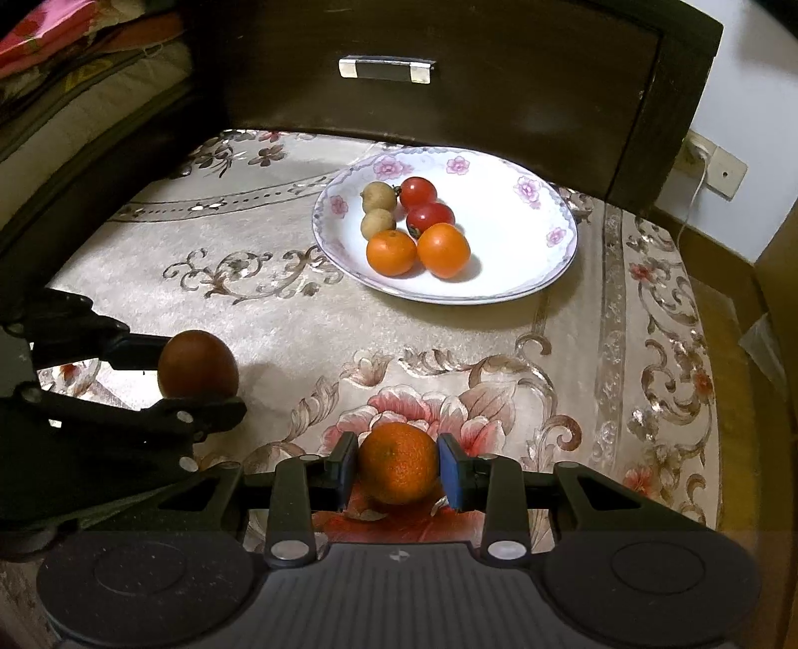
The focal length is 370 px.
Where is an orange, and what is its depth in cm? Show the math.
Position in the image: (397, 458)
Edges: (398, 422), (398, 504)
Size in the image = 504 - 422 = 82 px
Physical size ≈ 3.0 cm
Distance from the camera = focal length · physical size / size in the image = 370 · 3.0 / 82 = 13.5 cm
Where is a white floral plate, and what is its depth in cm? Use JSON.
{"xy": [516, 224], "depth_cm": 26.1}
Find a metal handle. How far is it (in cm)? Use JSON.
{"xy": [389, 68], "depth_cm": 25.7}
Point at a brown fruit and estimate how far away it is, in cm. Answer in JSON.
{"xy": [195, 363], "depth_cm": 14.7}
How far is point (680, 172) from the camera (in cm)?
49.7
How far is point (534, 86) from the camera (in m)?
0.238
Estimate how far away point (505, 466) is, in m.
0.091
